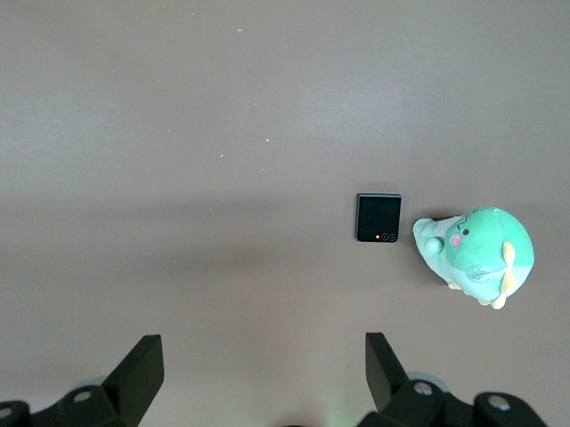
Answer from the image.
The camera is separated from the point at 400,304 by 0.626 meters.
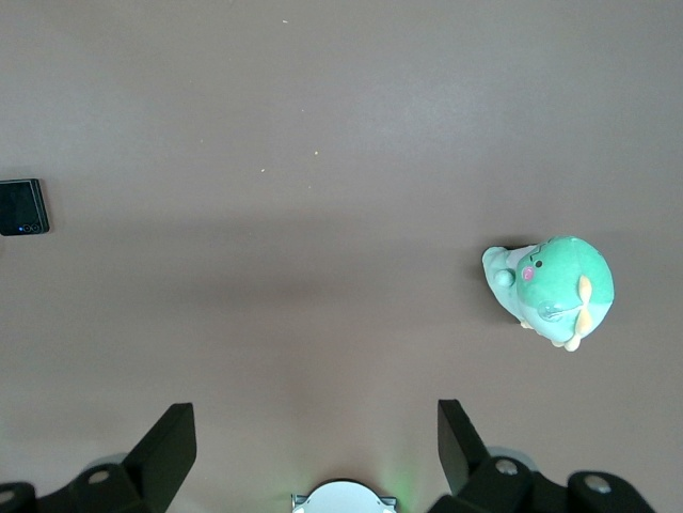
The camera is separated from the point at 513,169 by 0.590 meters.
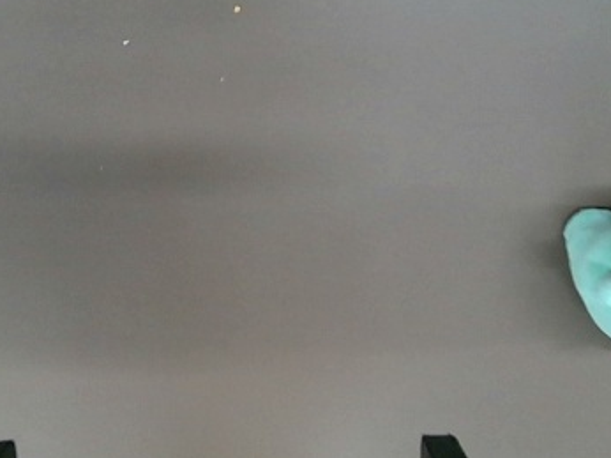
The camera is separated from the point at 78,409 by 0.603 meters.
